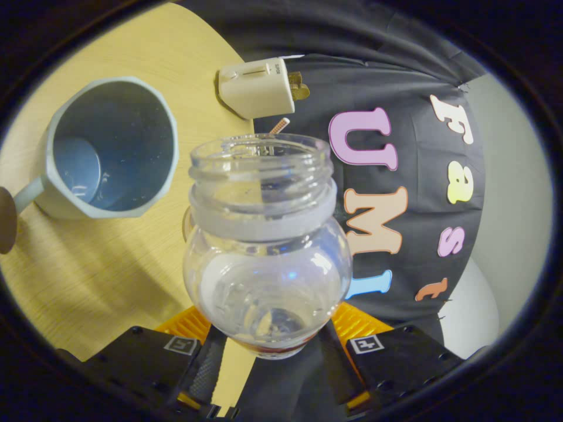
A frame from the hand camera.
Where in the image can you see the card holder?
I don't see any card holder in this image.
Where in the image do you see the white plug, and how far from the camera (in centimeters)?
x=259, y=88, 35.1 cm
